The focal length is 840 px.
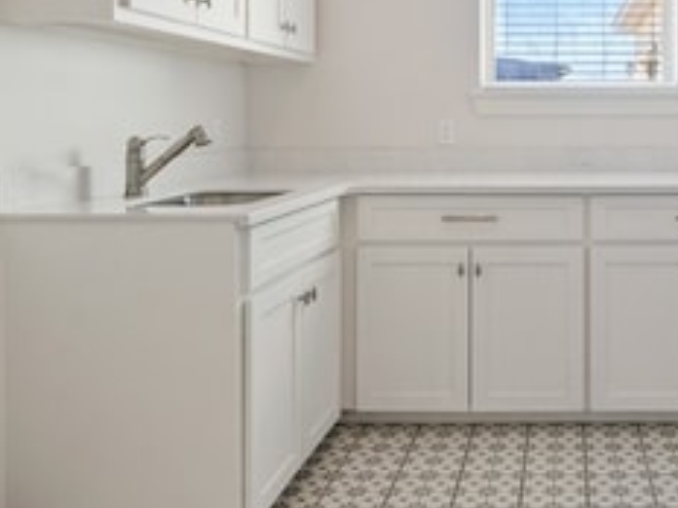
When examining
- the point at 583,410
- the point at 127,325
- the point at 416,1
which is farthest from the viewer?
the point at 416,1

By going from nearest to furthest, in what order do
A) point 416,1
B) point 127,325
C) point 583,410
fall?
point 127,325, point 583,410, point 416,1

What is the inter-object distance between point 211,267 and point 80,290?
0.32 meters

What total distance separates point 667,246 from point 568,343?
0.51 metres

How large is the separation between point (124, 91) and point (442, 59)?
4.52 feet

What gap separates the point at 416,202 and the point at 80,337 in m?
1.26

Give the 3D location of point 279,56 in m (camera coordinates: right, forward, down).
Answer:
(-0.21, 3.37, -0.77)

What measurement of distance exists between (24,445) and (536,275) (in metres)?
1.64

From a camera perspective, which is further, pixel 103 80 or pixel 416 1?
pixel 416 1

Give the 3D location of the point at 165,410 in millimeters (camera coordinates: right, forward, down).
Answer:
(-400, 2330, 380)

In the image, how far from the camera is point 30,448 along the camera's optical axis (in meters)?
2.40

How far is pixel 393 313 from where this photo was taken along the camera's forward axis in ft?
10.5

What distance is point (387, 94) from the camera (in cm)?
368

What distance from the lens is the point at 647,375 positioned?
297 cm

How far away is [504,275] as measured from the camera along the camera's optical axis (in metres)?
3.08

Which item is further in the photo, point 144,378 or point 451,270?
point 451,270

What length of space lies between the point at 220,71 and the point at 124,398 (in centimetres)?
162

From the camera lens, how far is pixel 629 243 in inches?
116

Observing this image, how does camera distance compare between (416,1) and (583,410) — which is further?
(416,1)

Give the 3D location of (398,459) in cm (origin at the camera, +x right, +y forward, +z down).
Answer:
(23, 296, 69)

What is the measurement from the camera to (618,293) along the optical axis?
2972 mm

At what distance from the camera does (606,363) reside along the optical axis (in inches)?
118

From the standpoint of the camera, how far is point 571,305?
9.93 feet
